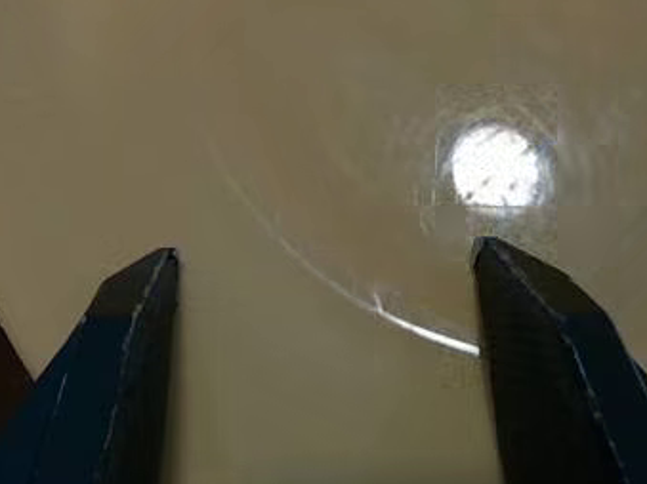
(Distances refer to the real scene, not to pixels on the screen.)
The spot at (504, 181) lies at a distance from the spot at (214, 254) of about 44 mm.
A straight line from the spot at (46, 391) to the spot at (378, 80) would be 66 mm long.
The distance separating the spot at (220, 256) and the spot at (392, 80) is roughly 37 mm.
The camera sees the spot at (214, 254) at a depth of 114 mm.
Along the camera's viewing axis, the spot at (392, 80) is 116 mm out.
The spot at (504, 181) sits 117 mm from the camera.
